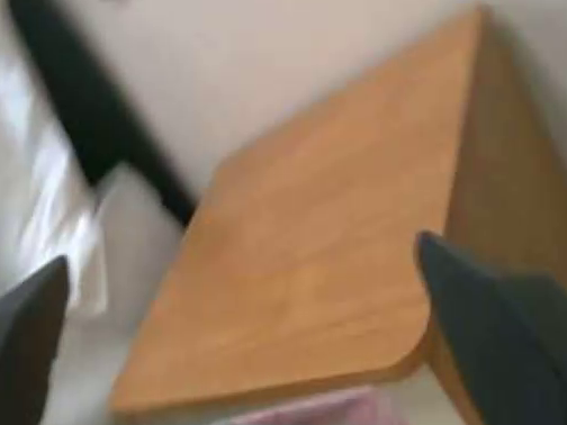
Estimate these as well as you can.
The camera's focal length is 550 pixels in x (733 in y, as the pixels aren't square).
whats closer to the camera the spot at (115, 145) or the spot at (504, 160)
spot at (504, 160)
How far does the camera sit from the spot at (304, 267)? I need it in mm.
502
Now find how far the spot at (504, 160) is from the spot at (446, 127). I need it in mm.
82
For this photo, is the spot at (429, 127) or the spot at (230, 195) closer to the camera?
spot at (429, 127)
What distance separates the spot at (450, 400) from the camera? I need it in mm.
398
